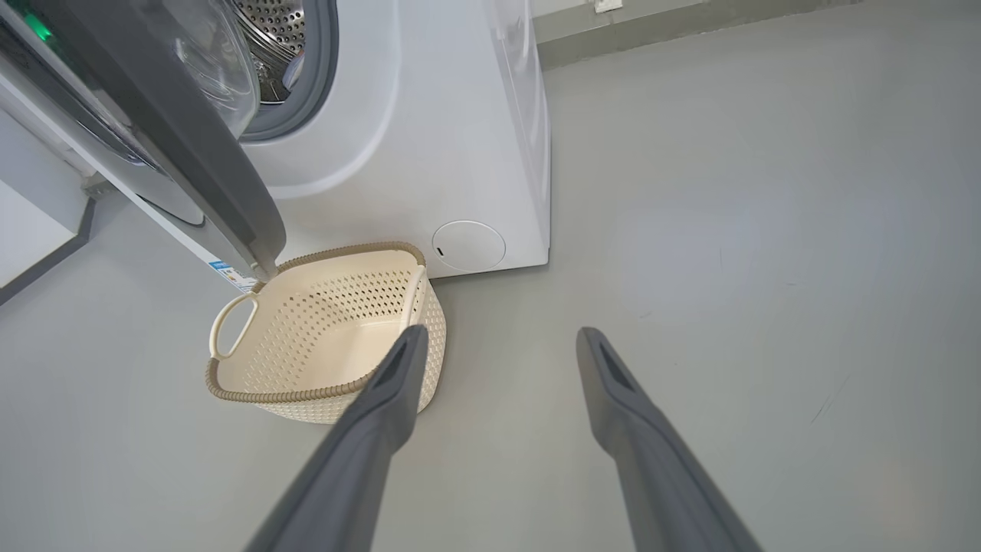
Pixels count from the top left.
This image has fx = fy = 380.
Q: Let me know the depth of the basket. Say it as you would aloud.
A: Three hundred sixty-two millimetres.
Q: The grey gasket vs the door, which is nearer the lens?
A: The door.
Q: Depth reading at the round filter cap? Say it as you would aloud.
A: Five hundred thirty-eight millimetres.
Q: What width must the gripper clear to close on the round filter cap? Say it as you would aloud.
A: One hundred four millimetres.
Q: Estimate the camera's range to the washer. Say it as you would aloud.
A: Three hundred eighty-nine millimetres.
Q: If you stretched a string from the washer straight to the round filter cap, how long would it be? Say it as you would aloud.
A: One hundred ninety-five millimetres.
